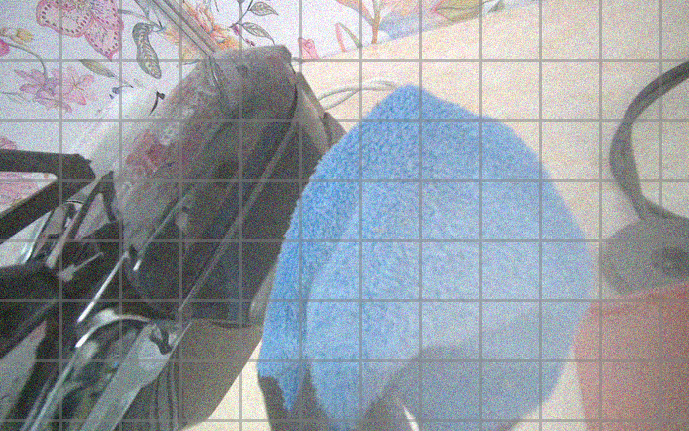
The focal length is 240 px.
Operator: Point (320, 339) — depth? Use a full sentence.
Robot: The estimated depth of point (320, 339) from the camera is 6.2 cm.
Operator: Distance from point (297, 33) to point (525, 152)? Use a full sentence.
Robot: The distance from point (525, 152) to point (297, 33) is 57.5 cm.
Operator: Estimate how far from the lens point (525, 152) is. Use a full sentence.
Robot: Point (525, 152) appears at a camera distance of 6.0 cm.
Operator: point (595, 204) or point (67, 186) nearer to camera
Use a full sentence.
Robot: Of point (595, 204) and point (67, 186), the one in front from the camera's view is point (67, 186).
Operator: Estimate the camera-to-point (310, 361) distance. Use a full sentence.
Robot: Point (310, 361) has a depth from the camera of 6.5 cm.
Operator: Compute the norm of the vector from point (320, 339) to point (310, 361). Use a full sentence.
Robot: The segment joining point (320, 339) and point (310, 361) has a length of 0.9 cm.
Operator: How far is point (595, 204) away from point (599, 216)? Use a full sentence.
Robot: As the crow flies, point (595, 204) to point (599, 216) is 1.1 cm.
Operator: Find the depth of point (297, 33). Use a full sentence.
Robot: Seen from the camera, point (297, 33) lies at a depth of 51.2 cm.
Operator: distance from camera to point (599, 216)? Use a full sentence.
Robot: Seen from the camera, point (599, 216) lies at a depth of 20.4 cm.
